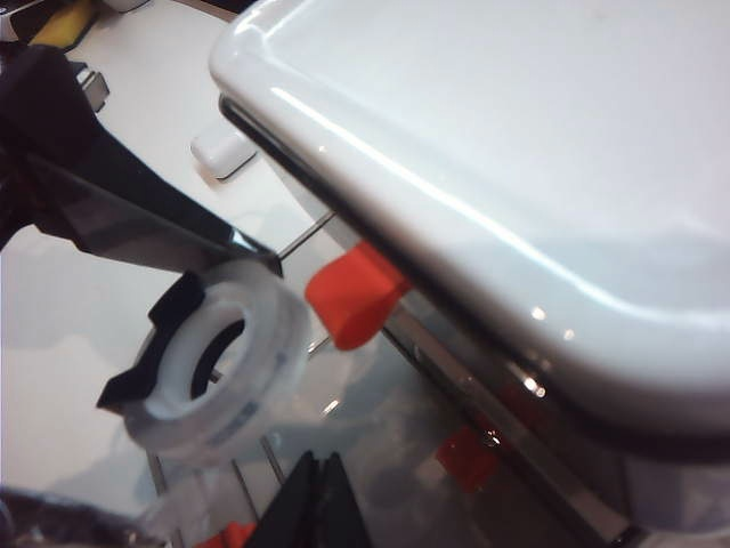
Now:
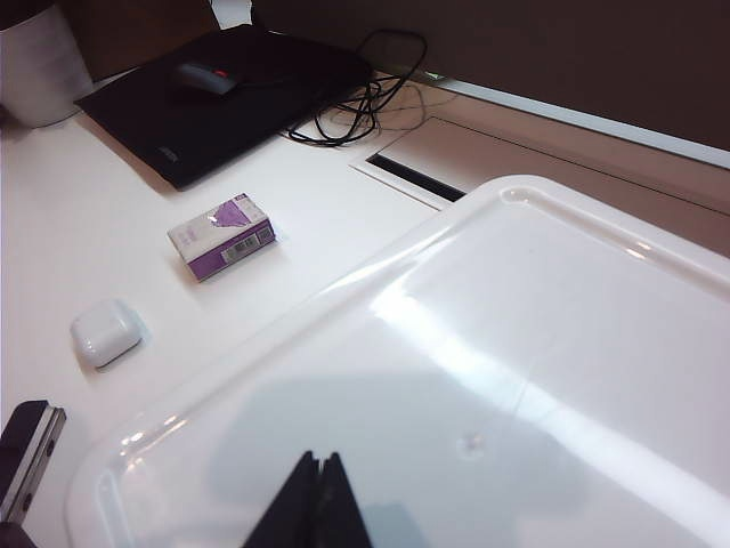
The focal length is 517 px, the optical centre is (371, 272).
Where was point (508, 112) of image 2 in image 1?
out of view
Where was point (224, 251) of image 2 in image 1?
hidden
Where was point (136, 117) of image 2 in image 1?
out of view
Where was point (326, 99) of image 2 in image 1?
out of view
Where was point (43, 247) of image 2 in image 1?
[153, 100]
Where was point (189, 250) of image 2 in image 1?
hidden
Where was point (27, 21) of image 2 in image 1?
out of view
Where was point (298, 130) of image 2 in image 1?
out of view
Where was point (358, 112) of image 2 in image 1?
out of view
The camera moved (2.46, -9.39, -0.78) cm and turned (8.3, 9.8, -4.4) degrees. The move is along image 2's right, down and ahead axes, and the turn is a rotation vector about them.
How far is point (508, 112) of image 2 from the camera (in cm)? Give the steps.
Same point in image 1: out of view, so can't triangulate
Depth by eye ≈ 50.9 cm
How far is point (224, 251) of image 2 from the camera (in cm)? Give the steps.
Same point in image 1: hidden, so can't triangulate
Depth by eye ≈ 41.6 cm
